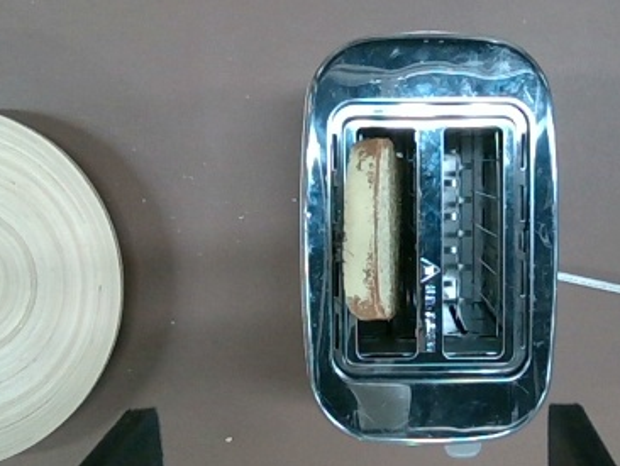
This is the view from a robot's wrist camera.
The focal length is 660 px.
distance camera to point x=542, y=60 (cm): 53.7
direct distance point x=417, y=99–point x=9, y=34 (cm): 39.7
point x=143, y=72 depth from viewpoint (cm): 58.1
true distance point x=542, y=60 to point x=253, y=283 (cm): 31.9
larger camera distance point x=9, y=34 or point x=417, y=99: point x=9, y=34
